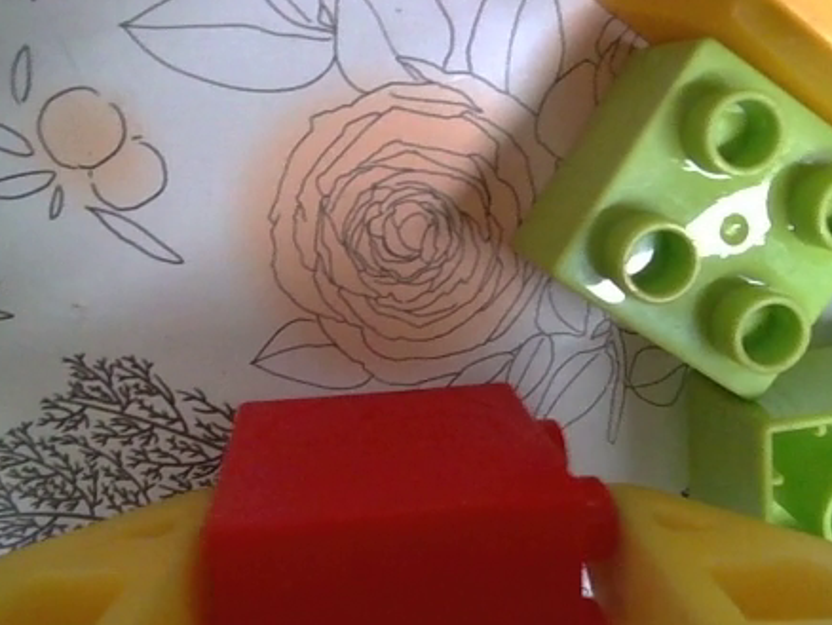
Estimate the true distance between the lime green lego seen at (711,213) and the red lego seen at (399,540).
Straight line: 5 centimeters.

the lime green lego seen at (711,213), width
About 3 centimeters across.

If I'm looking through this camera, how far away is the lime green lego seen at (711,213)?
It's roughly 8 centimeters from the lens.

